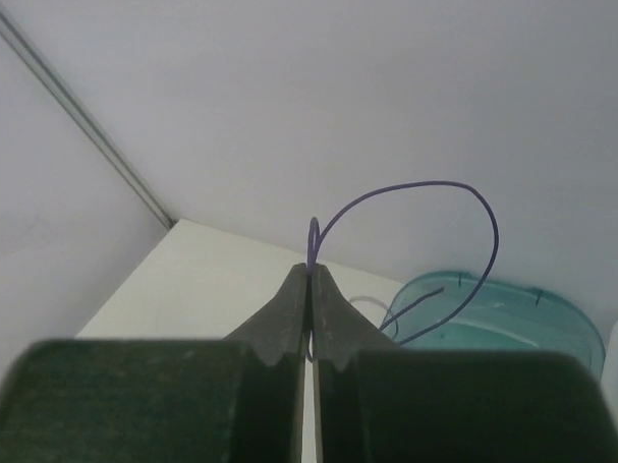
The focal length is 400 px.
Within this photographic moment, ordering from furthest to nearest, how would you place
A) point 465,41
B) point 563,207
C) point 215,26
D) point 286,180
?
point 286,180, point 215,26, point 563,207, point 465,41

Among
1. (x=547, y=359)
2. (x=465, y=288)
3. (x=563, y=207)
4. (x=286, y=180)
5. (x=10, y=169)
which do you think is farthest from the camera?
(x=10, y=169)

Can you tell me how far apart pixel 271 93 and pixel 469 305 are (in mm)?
404

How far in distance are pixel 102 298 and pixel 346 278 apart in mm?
611

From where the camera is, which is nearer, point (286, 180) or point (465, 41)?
point (465, 41)

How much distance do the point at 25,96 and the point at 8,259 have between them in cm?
31.6

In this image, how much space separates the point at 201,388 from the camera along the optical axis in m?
0.03

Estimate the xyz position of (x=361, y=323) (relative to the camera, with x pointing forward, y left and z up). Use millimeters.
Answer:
(91, -12, -21)

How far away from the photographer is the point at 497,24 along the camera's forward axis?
0.997ft

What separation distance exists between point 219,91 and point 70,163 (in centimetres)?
47.2

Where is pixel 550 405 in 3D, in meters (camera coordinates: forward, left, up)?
(0.030, -0.019, -0.014)

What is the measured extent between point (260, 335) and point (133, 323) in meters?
0.83

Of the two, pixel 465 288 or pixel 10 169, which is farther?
pixel 10 169

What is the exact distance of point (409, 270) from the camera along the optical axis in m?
0.64

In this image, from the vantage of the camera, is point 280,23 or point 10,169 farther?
point 10,169

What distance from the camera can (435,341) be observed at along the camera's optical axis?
58.4 centimetres

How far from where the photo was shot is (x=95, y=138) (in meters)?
0.84

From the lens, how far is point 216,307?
2.522 feet

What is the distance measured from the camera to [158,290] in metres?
0.85

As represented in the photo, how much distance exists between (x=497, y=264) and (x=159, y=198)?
78.0cm

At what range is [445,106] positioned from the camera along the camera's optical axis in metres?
0.38

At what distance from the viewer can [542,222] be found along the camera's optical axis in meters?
0.42

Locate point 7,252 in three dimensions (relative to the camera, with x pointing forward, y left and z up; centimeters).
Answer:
(76.9, 58.7, -4.2)
